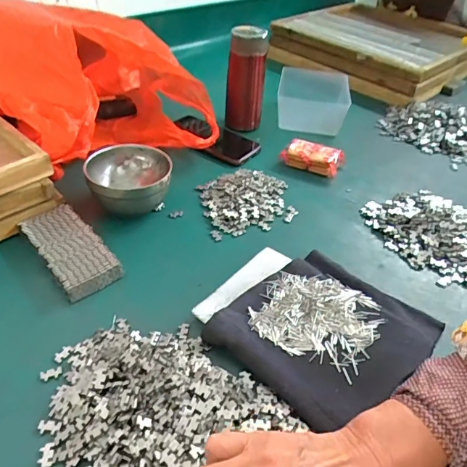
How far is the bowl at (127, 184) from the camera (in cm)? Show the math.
Endpoints: (82, 169), (172, 169)
Physical size ≈ 11.8 cm
Size in the image = 172 - 82 = 90 px
Focal length ≈ 430 px
Distance from the camera = focal length × physical size / size in the image = 430 × 11.8 / 90 = 56.4 cm
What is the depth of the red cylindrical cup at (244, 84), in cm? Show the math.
Endpoints: (250, 25), (240, 131)
Physical size ≈ 18.7 cm
Size in the image = √((250 - 240)² + (131 - 25)²) = 106 px
Distance from the camera = focal length × physical size / size in the image = 430 × 18.7 / 106 = 75.9 cm
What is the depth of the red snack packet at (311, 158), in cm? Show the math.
Endpoints: (283, 149), (341, 165)
Physical size ≈ 9.6 cm
Size in the image = √((341 - 283)² + (165 - 149)²) = 60 px
Distance from the camera = focal length × physical size / size in the image = 430 × 9.6 / 60 = 68.8 cm
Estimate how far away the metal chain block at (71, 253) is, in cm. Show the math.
Endpoints: (46, 211), (100, 289)
Physical size ≈ 11.0 cm
Size in the image = √((100 - 46)² + (289 - 211)²) = 95 px
Distance from the camera = focal length × physical size / size in the image = 430 × 11.0 / 95 = 49.8 cm
